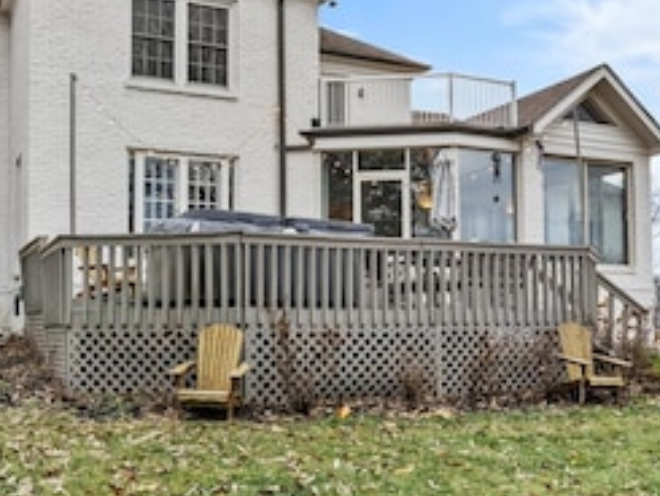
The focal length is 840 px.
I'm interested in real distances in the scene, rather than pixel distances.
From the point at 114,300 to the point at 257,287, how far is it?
1.55m

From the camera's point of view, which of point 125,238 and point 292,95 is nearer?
point 125,238

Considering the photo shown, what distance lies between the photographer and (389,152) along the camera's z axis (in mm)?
16182

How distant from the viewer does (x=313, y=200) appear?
640 inches

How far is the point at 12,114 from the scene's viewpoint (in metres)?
16.7

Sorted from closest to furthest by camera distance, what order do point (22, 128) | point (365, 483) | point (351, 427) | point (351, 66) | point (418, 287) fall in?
point (365, 483), point (351, 427), point (418, 287), point (22, 128), point (351, 66)

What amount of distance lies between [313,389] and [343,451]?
6.18 ft

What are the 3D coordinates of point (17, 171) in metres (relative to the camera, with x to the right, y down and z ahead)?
(-5.92, -1.43, 16.03)

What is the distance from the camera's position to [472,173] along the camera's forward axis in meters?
16.1

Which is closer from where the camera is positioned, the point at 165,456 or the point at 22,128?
the point at 165,456

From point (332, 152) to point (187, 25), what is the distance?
11.7 feet

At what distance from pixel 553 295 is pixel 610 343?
3.69ft

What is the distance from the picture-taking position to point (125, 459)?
21.9ft

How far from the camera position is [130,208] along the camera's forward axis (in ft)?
49.4

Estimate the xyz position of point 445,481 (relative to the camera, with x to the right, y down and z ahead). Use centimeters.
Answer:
(88, 177, 626)

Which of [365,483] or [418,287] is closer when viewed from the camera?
[365,483]

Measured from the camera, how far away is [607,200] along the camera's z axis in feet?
57.1

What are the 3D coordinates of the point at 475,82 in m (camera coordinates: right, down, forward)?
(2.83, -3.19, 16.46)

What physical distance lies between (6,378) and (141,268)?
237cm

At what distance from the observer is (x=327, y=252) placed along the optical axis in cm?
940

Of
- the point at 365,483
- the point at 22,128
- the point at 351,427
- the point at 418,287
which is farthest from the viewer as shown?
the point at 22,128

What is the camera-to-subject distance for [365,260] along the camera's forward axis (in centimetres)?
961

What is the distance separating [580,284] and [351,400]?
3.60 meters
